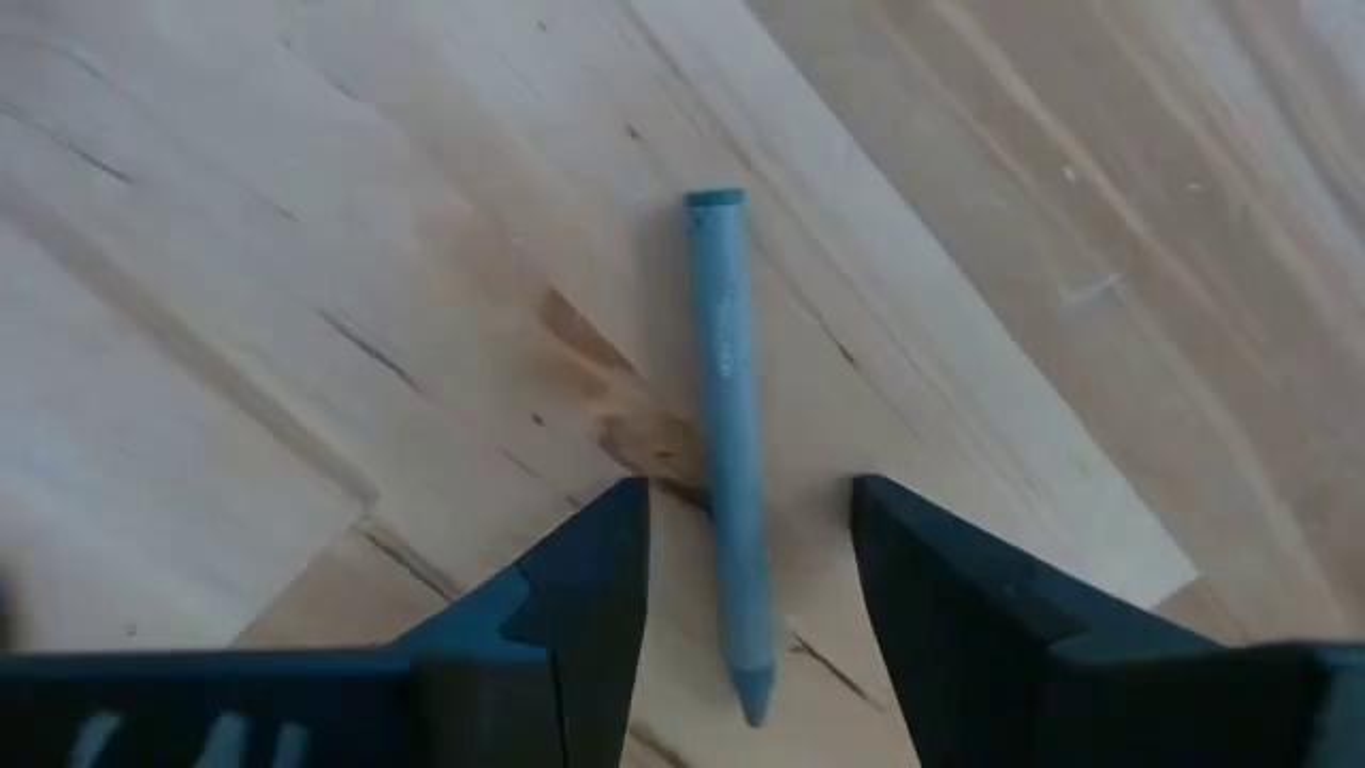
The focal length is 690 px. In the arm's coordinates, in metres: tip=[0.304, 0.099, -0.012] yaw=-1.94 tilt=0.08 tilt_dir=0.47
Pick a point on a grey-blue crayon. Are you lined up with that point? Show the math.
Grey-blue crayon: pixel (726, 436)
Where the gripper would land: (762, 501)
Error right in the picture ≈ -0.006 m
Error up in the picture ≈ 0.013 m
Picture right, in the arm's axes = (cos(yaw), sin(yaw)) = (cos(-1.94), sin(-1.94)) = (-0.361, -0.933)
Picture up, in the arm's axes = (-sin(yaw), cos(yaw)) = (0.933, -0.361)
Move = error right · picture right + error up · picture up = -0.006 · (-0.361, -0.933) + 0.013 · (0.933, -0.361) = (0.014, 0.001) m
New position = tip + move = (0.304, 0.099) + (0.014, 0.001) = (0.318, 0.100) m
Length of the move = √(0.014² + 0.001²) = 0.014 m
Lined up (within 0.02 m)? 0.014 < 0.02, so yes
